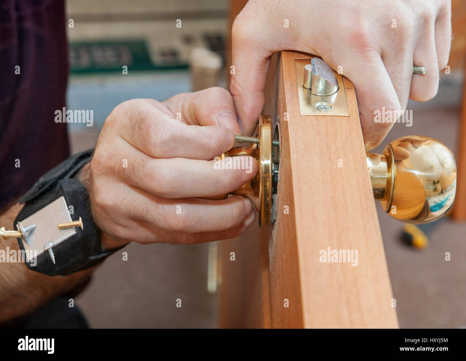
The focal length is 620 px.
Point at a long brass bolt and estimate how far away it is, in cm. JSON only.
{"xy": [253, 140], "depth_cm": 36.4}
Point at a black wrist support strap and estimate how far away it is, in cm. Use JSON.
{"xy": [75, 197], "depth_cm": 42.4}
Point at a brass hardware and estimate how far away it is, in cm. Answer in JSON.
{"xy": [264, 172], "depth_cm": 35.0}
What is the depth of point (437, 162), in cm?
35.4
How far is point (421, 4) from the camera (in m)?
0.367
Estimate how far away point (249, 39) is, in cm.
38.3
